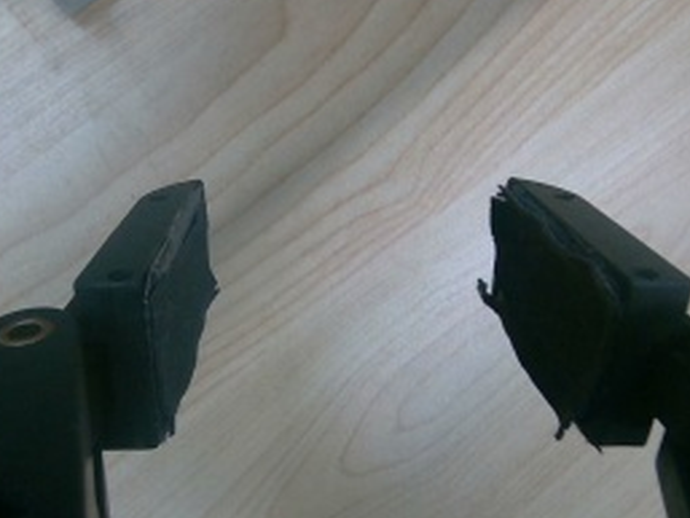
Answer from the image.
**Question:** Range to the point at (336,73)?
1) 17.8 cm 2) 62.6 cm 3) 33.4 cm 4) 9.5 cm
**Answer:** 1) 17.8 cm

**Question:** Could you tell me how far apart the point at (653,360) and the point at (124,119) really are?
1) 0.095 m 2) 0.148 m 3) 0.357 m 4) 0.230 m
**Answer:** 2) 0.148 m

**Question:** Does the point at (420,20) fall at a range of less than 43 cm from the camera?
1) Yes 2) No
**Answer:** 1) Yes

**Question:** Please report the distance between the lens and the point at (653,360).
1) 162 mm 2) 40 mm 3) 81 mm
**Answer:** 3) 81 mm

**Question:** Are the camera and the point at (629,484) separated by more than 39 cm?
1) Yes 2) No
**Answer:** 2) No

